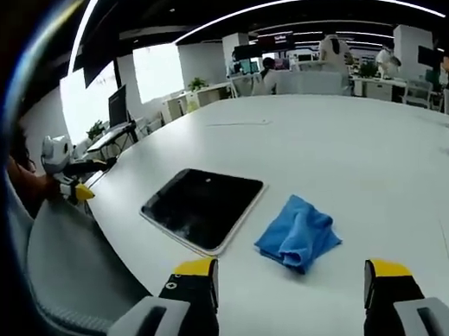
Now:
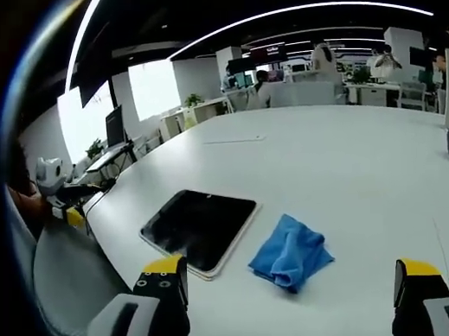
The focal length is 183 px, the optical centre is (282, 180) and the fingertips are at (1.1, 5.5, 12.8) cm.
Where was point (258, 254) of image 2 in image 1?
[265, 233]
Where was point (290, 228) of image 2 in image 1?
[299, 208]
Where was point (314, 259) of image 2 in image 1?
[322, 240]
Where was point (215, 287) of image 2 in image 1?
[219, 266]
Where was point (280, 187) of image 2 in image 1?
[287, 170]
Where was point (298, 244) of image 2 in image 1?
[308, 225]
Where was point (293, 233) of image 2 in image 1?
[303, 213]
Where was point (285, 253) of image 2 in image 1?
[295, 233]
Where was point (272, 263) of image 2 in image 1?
[280, 242]
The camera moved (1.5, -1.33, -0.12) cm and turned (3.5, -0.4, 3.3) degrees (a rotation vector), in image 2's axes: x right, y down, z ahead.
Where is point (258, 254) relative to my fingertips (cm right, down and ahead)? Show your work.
Match in image 1: (265, 233)
Lens distortion: too large to triangulate
Depth by eye ≈ 22.1 cm
Right of the camera ≈ -3.1 cm
Down from the camera ≈ 9.6 cm
Offset = (right, down, depth) − fingertips = (-3.1, 9.6, 22.1) − (1.1, 5.5, 12.8) = (-4.2, 4.1, 9.3) cm
Between the fingers? no
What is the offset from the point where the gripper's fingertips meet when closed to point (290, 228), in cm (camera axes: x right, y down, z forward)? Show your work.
Match in image 1: (299, 208)
Lens distortion: too large to triangulate
Depth by eye ≈ 23.1 cm
Right of the camera ≈ 1.0 cm
Down from the camera ≈ 6.3 cm
Offset = (right, down, depth) − fingertips = (1.0, 6.3, 23.1) − (1.1, 5.5, 12.8) = (-0.1, 0.8, 10.3) cm
Between the fingers? no
